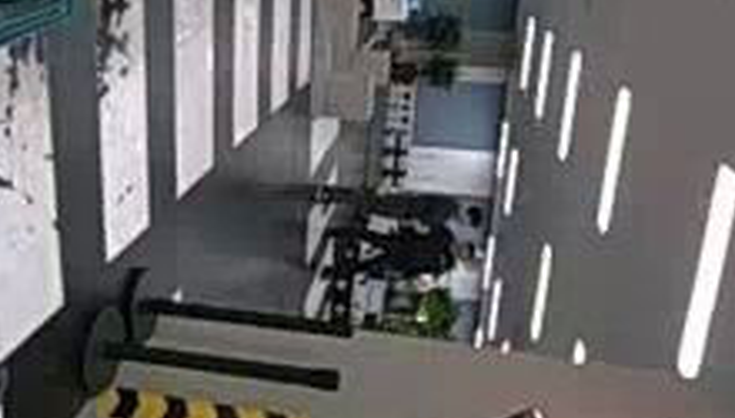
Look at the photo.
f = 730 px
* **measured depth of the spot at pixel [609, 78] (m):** 6.837
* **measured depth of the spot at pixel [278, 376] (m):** 2.462
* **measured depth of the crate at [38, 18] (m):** 0.372
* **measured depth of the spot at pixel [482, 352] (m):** 3.213
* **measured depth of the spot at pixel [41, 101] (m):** 1.986
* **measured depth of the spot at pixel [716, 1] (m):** 4.457
